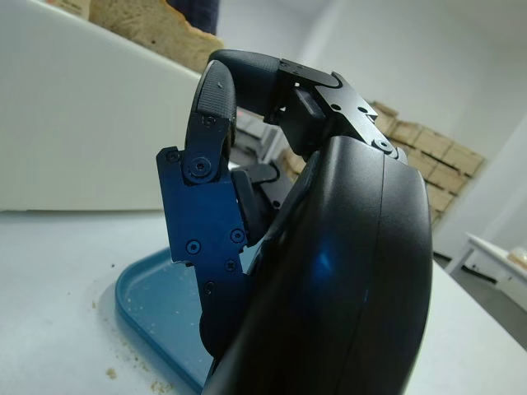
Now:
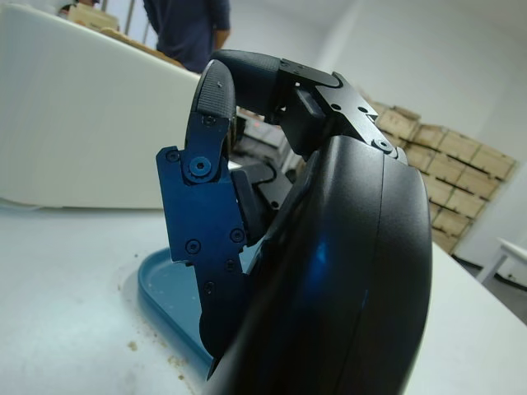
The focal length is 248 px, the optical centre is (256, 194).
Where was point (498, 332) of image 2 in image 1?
[471, 328]
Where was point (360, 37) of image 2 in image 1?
[343, 31]
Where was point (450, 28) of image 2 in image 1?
[430, 27]
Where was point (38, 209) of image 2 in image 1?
out of view
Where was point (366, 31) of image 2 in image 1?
[349, 25]
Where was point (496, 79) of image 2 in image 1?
[470, 79]
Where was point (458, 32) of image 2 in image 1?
[437, 31]
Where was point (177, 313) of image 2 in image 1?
[160, 332]
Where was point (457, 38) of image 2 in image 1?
[435, 37]
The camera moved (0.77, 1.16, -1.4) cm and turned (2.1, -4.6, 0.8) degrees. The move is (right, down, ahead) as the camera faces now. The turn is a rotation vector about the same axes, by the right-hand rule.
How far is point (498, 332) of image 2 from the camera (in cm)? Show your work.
Same point in image 1: (471, 328)
Lens distortion: too large to triangulate
Depth ~ 38.2 cm
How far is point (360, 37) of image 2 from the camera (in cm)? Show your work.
Same point in image 1: (343, 31)
Lens distortion: small
Corrected for the turn = (343, 31) rotated by (-2.1, 4.6, -0.8) degrees = (361, 38)
Shift in x = 361 - 360 = 1 px, too small to triangulate
Depth ~ 237.9 cm
